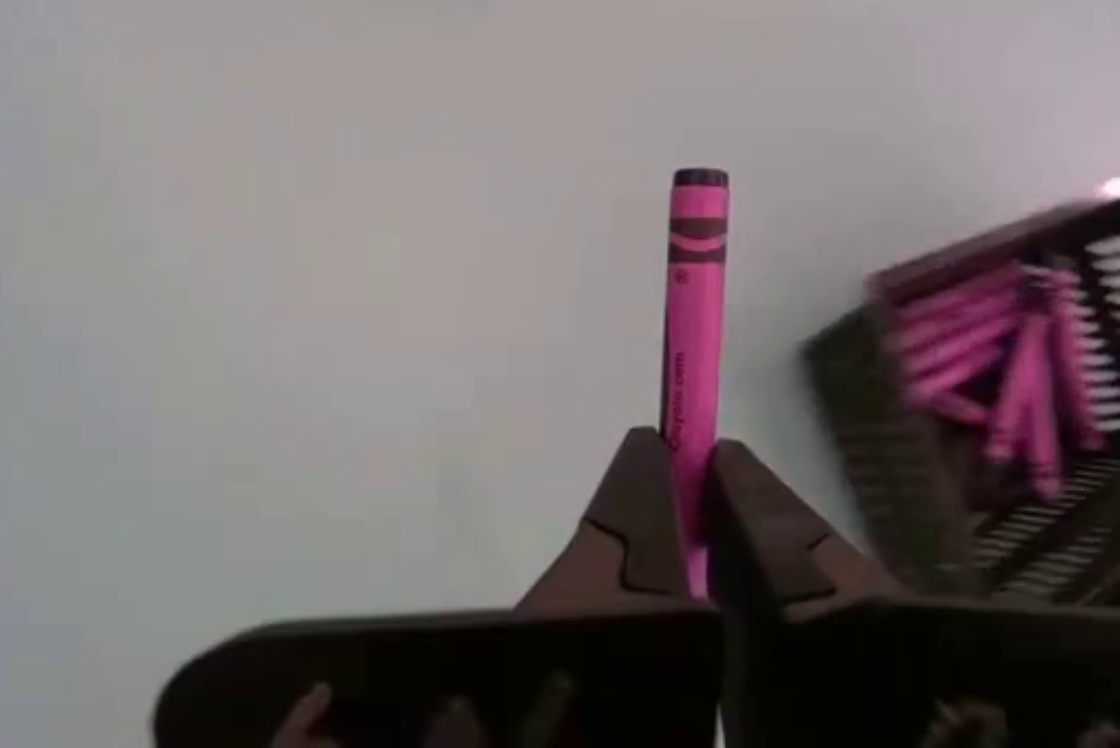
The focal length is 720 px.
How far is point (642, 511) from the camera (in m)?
0.079
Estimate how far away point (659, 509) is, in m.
0.079
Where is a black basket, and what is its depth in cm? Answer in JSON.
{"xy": [1045, 551], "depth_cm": 23.3}
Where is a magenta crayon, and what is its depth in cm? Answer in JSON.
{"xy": [1001, 278], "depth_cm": 26.6}
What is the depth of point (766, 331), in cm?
23.5
